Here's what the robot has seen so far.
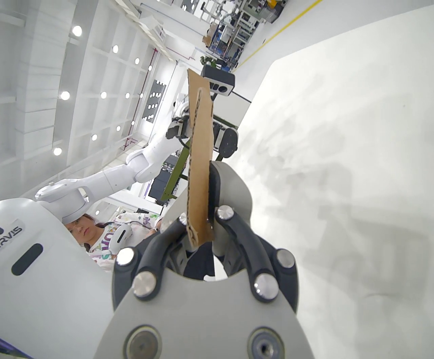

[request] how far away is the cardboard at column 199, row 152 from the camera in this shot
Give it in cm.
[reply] 9.5 centimetres from the camera.
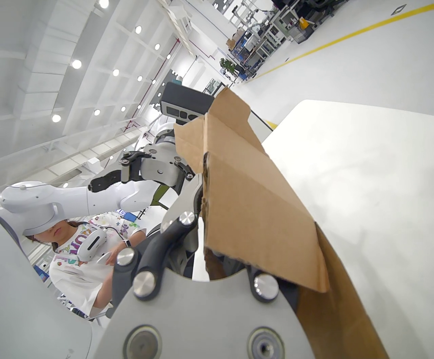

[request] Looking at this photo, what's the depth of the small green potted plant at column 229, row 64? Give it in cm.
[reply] I'd estimate 390.4 centimetres.
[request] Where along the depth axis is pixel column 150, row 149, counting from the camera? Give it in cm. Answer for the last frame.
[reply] Somewhere near 24.5 centimetres.
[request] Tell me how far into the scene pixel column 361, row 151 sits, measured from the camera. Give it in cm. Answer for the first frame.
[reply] About 18.2 centimetres.
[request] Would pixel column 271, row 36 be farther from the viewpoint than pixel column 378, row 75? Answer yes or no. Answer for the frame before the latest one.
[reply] yes
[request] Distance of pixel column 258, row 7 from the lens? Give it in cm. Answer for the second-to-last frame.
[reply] Close to 234.2 centimetres.
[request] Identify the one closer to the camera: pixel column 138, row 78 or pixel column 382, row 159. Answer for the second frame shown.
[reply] Pixel column 382, row 159 is closer to the camera.
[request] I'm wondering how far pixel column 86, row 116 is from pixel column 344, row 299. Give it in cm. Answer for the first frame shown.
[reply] Best guess: 599.1 centimetres.
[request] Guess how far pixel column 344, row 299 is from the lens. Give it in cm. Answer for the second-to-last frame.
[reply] It's 14.2 centimetres away.
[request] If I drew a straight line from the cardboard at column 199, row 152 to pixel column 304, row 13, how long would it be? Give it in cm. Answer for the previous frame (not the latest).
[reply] Around 245.7 centimetres, point to point.
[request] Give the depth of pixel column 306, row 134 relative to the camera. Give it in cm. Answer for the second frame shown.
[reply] That's 39.4 centimetres.
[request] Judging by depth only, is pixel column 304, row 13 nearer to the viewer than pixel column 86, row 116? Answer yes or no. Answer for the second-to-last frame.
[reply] yes
